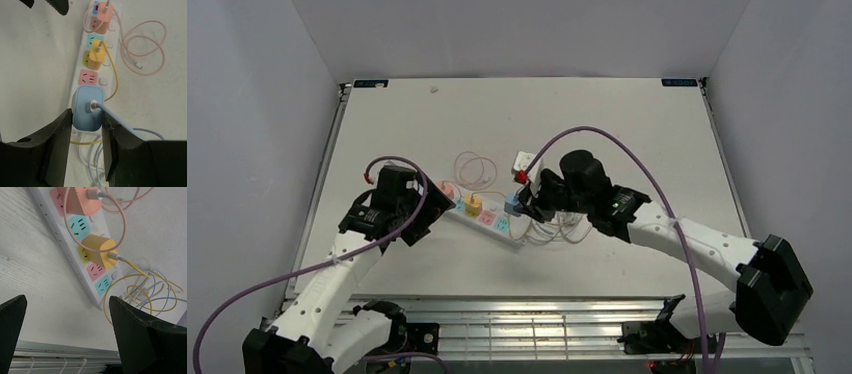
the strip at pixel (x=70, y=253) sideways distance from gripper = 1 millimeter to the right
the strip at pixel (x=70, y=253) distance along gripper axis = 101 millimeters
